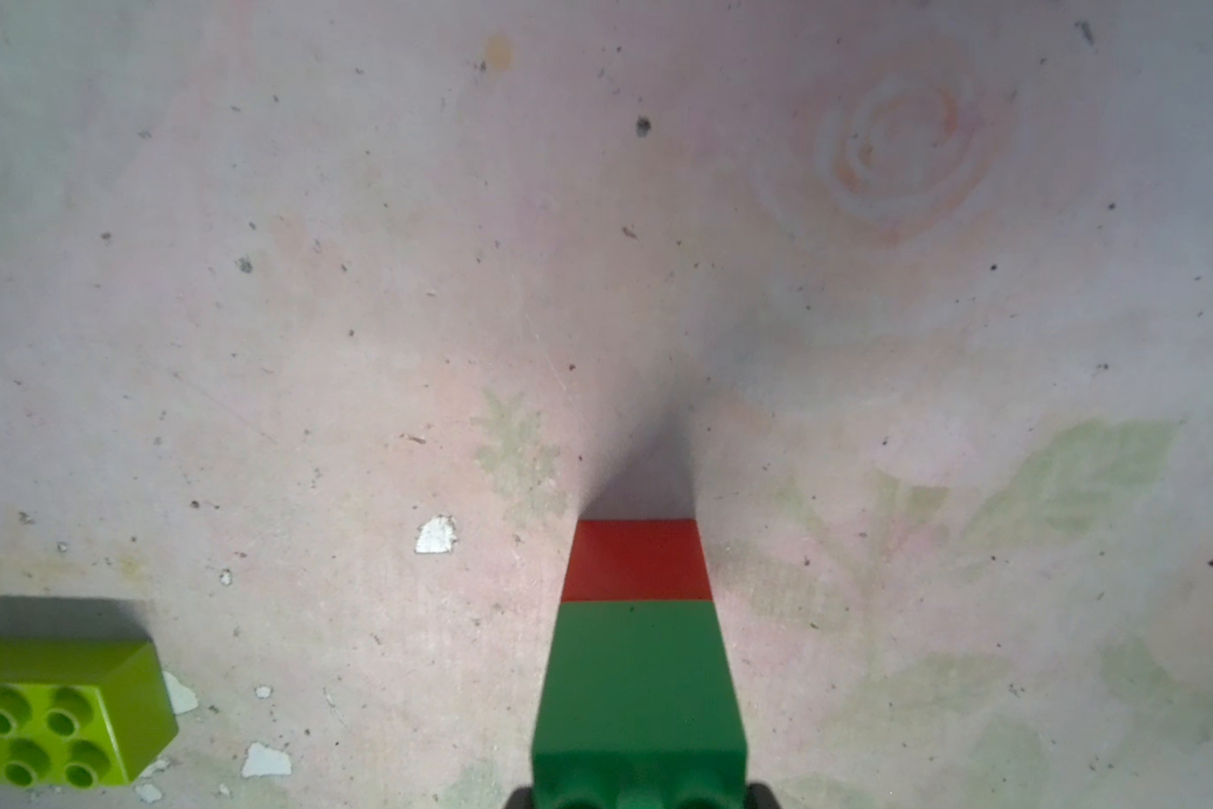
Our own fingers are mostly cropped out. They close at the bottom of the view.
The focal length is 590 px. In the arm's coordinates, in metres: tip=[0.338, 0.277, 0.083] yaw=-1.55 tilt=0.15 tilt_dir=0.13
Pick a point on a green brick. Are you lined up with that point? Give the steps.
Green brick: at (638, 701)
Spot straight below the gripper: (632, 807)
Error right in the image ≈ 0.000 m
Error up in the image ≈ 0.017 m
Image right, in the arm's axes = (cos(yaw), sin(yaw)) = (cos(-1.55), sin(-1.55)) = (0.021, -1.000)
Image up, in the arm's axes = (-sin(yaw), cos(yaw)) = (1.000, 0.021)
Move = error right · image right + error up · image up = 0.000 · (0.021, -1.000) + 0.017 · (1.000, 0.021) = (0.017, 0.000) m
Target = tip + move = (0.338, 0.277) + (0.017, 0.000) = (0.355, 0.277) m
Length of the move = √(0.017² + 0.000²) = 0.017 m
Lined up (within 0.02 m)? 0.017 < 0.02, so yes
